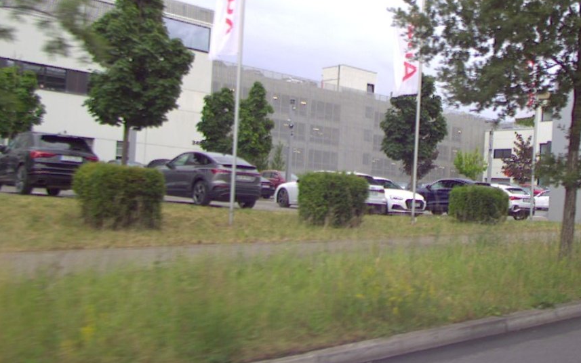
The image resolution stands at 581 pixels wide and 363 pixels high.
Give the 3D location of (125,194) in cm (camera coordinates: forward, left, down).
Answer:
(1354, 323, 24)

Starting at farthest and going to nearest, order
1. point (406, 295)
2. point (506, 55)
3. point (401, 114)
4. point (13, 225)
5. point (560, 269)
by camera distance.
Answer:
point (401, 114) → point (13, 225) → point (506, 55) → point (560, 269) → point (406, 295)

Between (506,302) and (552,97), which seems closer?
(506,302)

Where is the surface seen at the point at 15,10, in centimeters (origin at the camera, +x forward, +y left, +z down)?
(538, 211, -127)

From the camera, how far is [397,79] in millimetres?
20469

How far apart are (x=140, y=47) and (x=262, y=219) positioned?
20.4 feet

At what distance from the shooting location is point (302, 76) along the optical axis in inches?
2934

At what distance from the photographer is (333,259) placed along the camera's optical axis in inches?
368

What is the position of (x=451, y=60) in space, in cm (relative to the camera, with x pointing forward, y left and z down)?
(1225, -297, -214)

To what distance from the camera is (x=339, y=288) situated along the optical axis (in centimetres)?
720

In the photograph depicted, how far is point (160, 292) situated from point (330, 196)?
33.5 ft

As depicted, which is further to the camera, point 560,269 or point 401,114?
point 401,114

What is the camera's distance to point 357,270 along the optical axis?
8.20 metres

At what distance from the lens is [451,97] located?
1202 cm

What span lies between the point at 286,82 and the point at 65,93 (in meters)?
32.3

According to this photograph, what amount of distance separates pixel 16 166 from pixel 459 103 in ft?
36.5

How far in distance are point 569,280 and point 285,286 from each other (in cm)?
450

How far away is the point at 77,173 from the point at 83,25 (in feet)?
29.0

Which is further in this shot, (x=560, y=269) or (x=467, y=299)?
(x=560, y=269)

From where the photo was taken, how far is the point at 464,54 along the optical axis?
39.4 ft

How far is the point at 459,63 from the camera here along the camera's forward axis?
36.5 feet

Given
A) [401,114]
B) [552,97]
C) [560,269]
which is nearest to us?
[560,269]

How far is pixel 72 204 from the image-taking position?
15.0 metres
